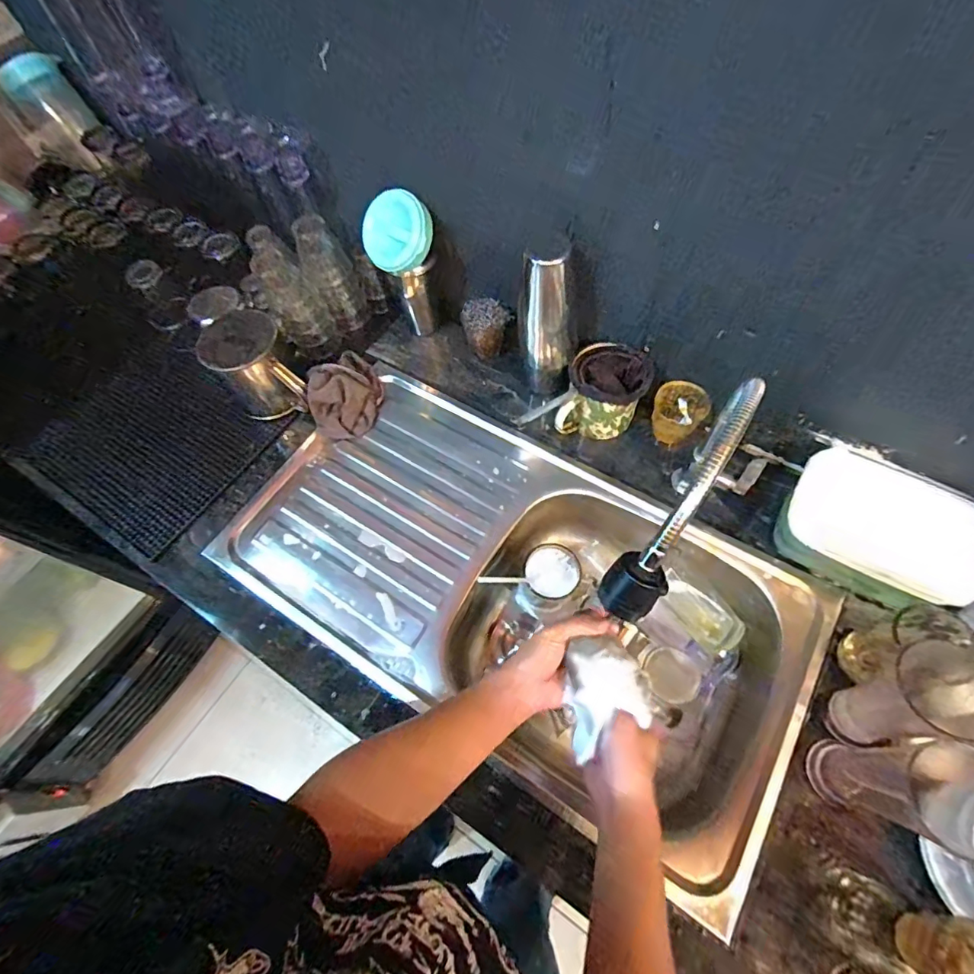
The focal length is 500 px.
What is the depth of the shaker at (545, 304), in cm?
69.3
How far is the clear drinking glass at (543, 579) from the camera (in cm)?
71.1
